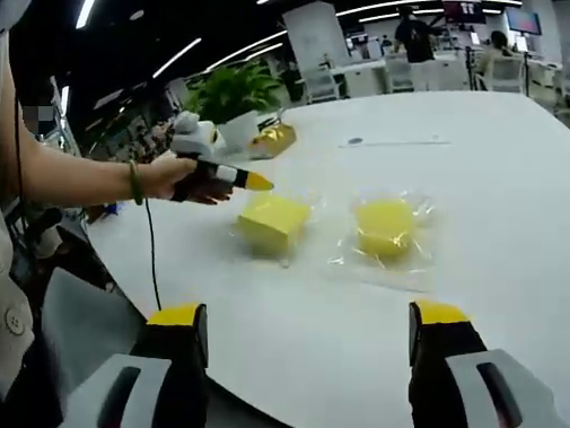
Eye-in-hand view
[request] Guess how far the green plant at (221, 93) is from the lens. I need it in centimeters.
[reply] around 72.2 cm
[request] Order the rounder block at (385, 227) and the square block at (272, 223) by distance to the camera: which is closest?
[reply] the rounder block
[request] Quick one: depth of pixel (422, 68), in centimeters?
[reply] around 200.9 cm
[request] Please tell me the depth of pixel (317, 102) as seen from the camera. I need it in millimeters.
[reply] around 3317 mm
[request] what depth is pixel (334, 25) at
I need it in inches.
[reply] around 154.4 in
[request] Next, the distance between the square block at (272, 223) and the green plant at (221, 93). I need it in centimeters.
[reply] around 60.5 cm
